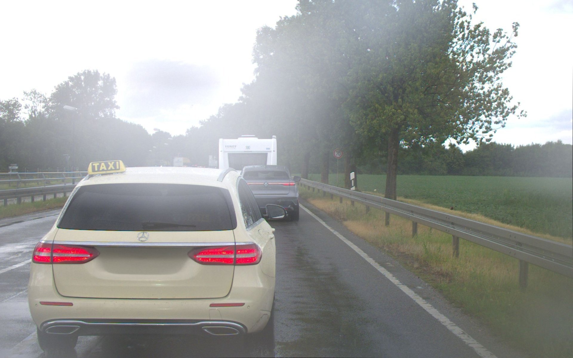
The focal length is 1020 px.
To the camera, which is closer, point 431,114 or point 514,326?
point 514,326

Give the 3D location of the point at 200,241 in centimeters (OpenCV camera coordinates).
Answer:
(-58, 45, 703)

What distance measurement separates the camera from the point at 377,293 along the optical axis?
12.1 meters

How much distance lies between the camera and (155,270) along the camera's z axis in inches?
276

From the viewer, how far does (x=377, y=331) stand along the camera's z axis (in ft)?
30.7

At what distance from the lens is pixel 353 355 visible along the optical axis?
26.7 ft

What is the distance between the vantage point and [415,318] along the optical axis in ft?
33.6

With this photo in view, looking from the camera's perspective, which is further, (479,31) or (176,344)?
(479,31)

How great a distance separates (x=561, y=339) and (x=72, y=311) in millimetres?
4122

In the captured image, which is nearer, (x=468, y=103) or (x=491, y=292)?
(x=491, y=292)

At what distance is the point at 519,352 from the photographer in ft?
27.2

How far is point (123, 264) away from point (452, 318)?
13.9 feet

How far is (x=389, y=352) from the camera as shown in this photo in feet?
27.3

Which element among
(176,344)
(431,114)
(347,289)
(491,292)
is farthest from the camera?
(431,114)

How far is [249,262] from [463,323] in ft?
11.3

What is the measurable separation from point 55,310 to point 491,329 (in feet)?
13.9

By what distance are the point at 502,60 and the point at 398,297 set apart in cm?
3289

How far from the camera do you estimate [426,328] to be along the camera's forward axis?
944 cm

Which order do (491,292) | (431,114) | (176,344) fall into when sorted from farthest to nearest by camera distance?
(431,114)
(491,292)
(176,344)

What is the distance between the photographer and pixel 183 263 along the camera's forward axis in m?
6.95

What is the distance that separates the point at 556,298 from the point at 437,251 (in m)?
4.83

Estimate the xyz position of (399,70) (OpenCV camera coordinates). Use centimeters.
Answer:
(474, -430, 4234)

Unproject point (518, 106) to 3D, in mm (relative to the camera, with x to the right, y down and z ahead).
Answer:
(10454, -3052, 45653)
